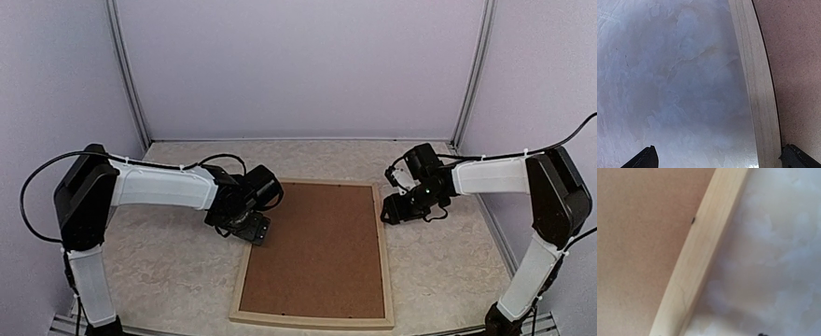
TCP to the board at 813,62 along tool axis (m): 0.030
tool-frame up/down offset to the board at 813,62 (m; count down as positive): -0.056
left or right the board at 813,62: right
